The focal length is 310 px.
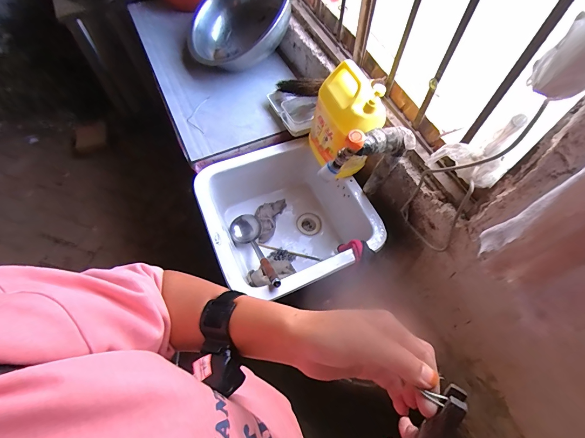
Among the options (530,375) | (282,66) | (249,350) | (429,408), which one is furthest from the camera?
(282,66)

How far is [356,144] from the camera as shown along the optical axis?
2.250ft

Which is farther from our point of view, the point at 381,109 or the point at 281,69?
the point at 281,69

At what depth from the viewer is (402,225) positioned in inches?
36.71

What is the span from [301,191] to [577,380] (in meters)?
0.829

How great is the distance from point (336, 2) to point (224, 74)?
1.454 ft

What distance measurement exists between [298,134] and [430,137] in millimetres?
392

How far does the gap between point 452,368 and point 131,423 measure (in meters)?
0.972

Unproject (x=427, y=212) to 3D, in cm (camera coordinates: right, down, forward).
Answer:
(34.1, -1.6, 78.9)

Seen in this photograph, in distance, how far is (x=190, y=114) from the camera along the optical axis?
1.050 m

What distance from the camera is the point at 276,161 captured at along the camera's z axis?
1.010 m

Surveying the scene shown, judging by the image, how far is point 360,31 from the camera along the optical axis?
839 mm

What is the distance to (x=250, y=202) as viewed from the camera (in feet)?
3.664

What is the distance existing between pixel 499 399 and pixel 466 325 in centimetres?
20.3

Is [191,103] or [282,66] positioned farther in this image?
[282,66]

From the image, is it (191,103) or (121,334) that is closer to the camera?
(121,334)

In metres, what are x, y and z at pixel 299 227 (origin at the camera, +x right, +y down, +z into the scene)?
(0.024, 0.031, 1.097)

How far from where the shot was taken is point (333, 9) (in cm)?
102.3

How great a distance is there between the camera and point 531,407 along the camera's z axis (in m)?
0.701

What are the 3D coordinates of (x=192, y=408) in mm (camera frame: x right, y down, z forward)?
(-74, 141, 231)

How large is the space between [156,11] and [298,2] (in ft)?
2.195

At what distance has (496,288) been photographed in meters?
0.664

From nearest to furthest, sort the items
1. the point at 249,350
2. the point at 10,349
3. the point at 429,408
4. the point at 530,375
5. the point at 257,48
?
the point at 10,349 → the point at 429,408 → the point at 249,350 → the point at 530,375 → the point at 257,48
